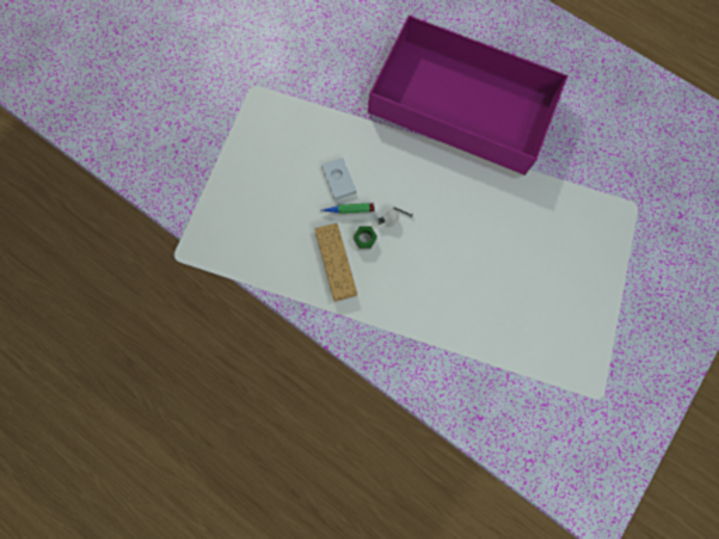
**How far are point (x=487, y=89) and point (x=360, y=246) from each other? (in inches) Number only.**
14

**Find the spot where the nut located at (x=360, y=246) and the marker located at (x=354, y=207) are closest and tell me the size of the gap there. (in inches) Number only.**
1

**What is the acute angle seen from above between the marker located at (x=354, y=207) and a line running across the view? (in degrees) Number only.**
5

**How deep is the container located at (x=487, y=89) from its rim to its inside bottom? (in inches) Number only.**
2

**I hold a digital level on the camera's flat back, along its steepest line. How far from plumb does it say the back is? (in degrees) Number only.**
74

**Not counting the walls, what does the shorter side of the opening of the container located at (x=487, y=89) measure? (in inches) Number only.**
6

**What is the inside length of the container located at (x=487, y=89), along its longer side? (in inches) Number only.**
11

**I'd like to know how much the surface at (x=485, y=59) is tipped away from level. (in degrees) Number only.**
89

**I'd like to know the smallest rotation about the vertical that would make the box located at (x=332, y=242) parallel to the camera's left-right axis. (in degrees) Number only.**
74

